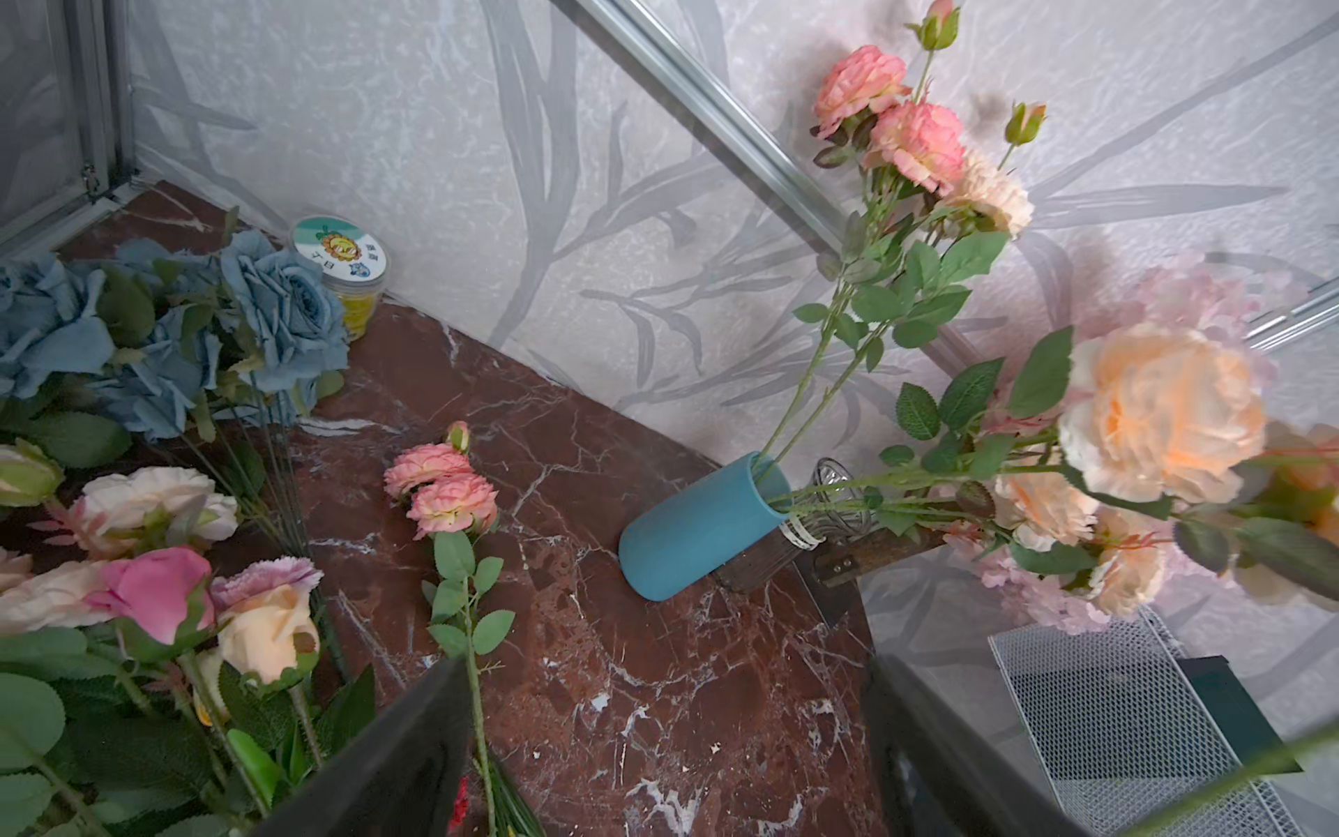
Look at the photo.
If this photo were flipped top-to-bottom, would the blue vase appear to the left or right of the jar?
right
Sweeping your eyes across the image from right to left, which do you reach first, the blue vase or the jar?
the blue vase
